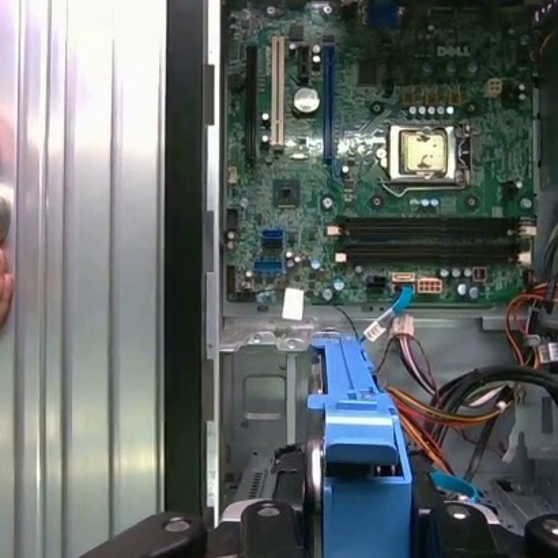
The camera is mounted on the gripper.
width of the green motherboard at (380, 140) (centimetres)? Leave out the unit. 24.4
